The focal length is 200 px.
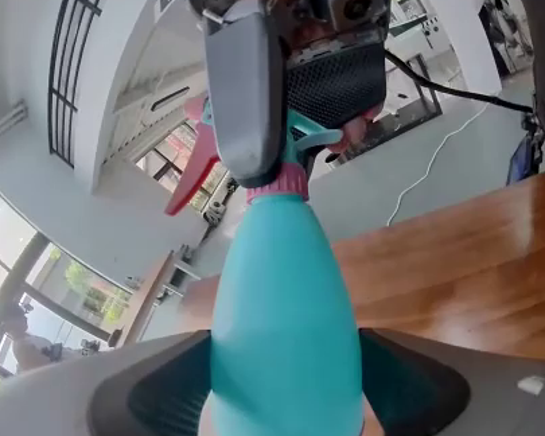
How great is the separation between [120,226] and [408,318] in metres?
4.208

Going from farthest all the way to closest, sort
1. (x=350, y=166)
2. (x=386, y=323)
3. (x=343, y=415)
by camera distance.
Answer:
(x=350, y=166) > (x=386, y=323) > (x=343, y=415)

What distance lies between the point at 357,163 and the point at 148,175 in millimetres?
3979

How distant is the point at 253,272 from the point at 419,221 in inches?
10.96

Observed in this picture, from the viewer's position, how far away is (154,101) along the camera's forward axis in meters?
3.152

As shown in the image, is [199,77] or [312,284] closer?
[312,284]

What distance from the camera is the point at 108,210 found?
3.164 meters

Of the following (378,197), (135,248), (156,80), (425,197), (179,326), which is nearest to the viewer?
(179,326)

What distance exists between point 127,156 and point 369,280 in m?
4.798

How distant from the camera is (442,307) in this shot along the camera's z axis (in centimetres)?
16.5

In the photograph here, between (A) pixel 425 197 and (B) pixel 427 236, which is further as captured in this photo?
(A) pixel 425 197

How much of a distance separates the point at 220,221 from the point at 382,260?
4.201 metres

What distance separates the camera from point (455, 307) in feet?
0.507

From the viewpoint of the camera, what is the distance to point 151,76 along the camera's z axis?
101.05 inches

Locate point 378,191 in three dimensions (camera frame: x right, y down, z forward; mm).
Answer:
(765, -199, 1364)

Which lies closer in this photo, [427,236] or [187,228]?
[427,236]

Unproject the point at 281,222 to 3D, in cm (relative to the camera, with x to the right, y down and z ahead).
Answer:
(0.3, 0.2, 7.3)

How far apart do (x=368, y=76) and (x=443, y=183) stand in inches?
51.21

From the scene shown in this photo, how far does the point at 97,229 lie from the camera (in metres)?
2.954

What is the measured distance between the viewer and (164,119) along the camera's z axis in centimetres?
453.9

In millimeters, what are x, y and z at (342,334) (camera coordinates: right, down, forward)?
(25, 42, 64)

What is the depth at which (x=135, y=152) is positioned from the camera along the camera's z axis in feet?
12.732

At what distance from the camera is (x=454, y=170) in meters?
0.978
